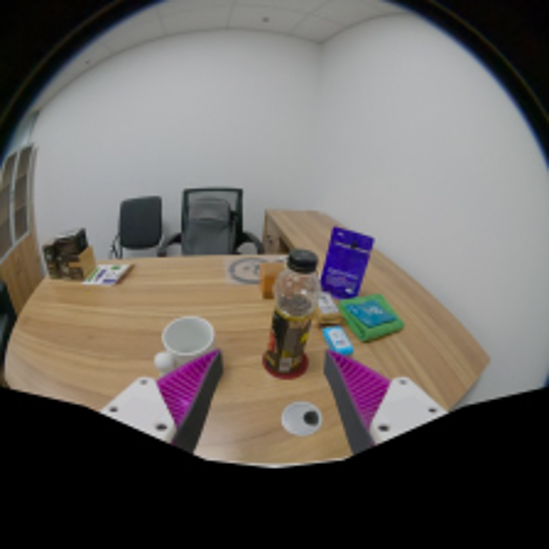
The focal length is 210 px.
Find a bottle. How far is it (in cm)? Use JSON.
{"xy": [292, 324], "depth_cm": 30.4}
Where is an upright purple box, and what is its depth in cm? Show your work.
Pixel: (349, 258)
Edges: (327, 260), (363, 269)
Size in the image = √((363 − 327)² + (269 − 260)²) = 37 px
Real size ≈ 10.7 cm
Distance = focal length × real size / size in the image = 210 × 10.7 / 37 = 60.7 cm
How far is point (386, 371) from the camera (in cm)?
38.3
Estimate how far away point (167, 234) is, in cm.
171.6
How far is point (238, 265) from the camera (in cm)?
72.7
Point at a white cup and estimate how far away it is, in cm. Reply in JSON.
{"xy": [187, 336], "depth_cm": 35.5}
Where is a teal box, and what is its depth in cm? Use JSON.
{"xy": [371, 314], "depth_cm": 50.2}
